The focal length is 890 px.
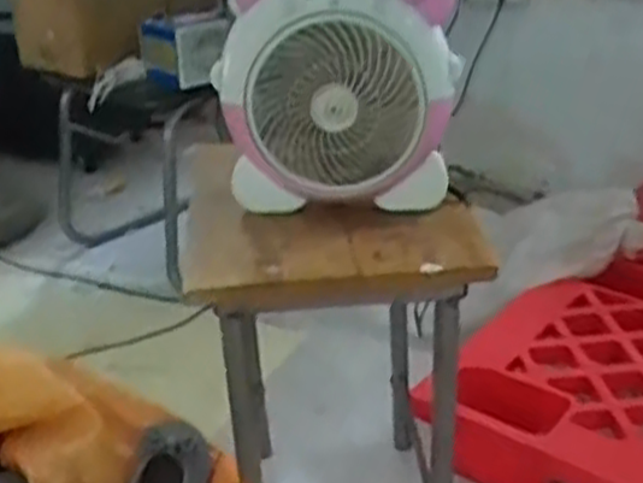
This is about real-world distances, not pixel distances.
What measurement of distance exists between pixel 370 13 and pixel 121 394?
60.9 centimetres

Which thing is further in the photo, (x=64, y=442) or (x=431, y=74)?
(x=64, y=442)

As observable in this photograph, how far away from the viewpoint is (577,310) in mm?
1556

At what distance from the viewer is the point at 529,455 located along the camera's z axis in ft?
4.040

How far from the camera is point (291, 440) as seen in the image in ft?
4.927

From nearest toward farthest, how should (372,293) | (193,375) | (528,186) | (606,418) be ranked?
(372,293) → (606,418) → (193,375) → (528,186)

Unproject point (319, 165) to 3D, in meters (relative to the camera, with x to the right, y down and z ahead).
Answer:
(-0.002, -0.088, 1.038)

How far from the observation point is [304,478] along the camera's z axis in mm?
1501

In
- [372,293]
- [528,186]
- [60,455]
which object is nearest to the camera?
[372,293]

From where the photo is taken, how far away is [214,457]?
120.4 centimetres

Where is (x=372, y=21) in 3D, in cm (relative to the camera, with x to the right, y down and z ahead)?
(5.9, -25.2, 102.0)

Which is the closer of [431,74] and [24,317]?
[431,74]

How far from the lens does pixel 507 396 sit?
1.335m

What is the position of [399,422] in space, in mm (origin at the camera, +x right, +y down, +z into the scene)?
(122, 283, 1408)

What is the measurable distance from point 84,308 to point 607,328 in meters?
1.059

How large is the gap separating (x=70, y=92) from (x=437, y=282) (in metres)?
1.333

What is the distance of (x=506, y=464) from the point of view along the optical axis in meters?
1.281

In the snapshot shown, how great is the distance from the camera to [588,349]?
1483 mm

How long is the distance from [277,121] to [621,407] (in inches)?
26.50

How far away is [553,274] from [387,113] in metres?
0.752

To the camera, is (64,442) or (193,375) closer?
(64,442)

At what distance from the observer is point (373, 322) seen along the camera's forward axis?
5.364ft

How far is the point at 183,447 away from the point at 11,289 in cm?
98.6
